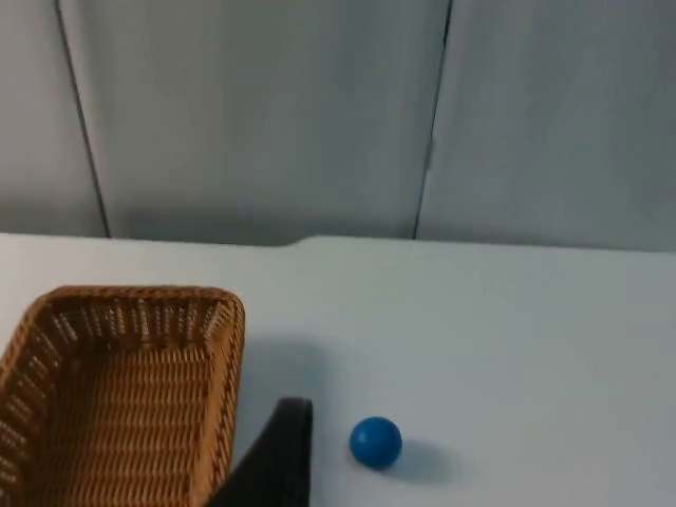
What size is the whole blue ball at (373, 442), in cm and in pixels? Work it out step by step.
Physical size: about 4.3 cm
Edge pixels: (350, 434), (400, 451)
Size in the image = sqrt((400 - 350)^2 + (451 - 434)^2) = 53 px
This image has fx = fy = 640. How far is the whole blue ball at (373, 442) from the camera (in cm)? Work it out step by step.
Distance = focal length * physical size / size in the image = 640 * 4.3 / 53 = 51.9 cm
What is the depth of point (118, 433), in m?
0.549
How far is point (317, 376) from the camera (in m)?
0.618
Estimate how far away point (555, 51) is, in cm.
66.0
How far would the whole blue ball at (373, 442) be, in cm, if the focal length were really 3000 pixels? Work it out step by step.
Distance = focal length * physical size / size in the image = 3000 * 4.3 / 53 = 243.4 cm
